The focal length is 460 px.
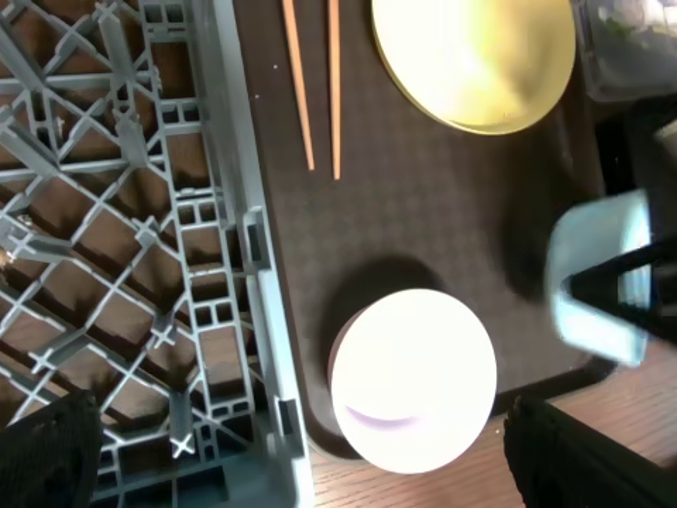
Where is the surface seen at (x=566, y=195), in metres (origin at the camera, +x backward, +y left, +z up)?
(-0.410, -0.196, 0.051)

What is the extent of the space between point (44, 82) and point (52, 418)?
0.260m

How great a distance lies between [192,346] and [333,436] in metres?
0.121

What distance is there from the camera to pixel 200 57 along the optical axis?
26.9 cm

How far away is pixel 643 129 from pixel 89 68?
0.434m

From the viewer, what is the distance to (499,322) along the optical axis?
382 mm

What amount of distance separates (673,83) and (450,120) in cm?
24.1

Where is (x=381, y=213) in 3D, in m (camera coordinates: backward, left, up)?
(-0.351, -0.032, 0.030)

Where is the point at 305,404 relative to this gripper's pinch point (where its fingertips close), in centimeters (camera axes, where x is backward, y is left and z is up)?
(-22.9, 1.6, -7.3)

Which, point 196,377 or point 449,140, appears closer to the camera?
point 196,377

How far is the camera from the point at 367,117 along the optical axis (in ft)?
1.150

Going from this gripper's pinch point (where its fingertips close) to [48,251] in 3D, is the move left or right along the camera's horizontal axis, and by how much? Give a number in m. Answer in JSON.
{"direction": "left", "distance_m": 0.153}

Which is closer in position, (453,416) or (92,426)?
(92,426)

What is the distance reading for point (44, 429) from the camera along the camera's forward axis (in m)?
0.072

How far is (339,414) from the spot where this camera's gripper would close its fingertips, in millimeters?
202

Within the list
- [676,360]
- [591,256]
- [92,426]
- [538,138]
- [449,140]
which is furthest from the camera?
[676,360]

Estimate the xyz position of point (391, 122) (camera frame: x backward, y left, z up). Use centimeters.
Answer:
(-35.7, -4.0, 10.2)

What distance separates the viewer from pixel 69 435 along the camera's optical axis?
80 millimetres

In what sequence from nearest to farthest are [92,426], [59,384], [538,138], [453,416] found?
1. [92,426]
2. [59,384]
3. [453,416]
4. [538,138]

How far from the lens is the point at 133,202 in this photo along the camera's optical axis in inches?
11.29

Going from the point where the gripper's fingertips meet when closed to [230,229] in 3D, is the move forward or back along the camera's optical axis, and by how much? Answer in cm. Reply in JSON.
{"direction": "forward", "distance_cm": 19.9}

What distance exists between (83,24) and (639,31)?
44.0cm

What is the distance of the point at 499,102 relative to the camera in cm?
39.0

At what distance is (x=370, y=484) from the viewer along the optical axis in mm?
341

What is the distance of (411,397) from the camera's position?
34.9 cm

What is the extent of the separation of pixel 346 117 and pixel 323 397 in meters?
0.206

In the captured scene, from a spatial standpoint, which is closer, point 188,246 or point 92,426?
point 92,426
